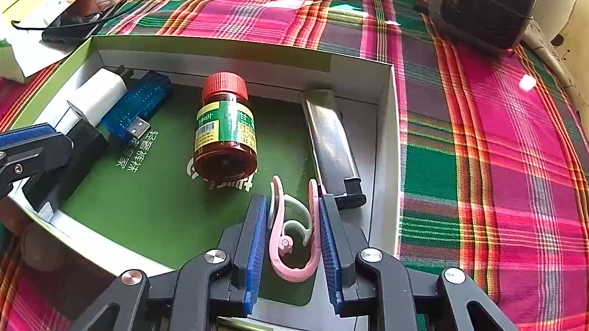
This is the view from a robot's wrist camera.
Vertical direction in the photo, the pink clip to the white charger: up.
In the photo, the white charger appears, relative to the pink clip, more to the left.
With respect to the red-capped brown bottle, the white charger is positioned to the left in the frame.
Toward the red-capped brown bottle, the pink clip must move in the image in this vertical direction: up.
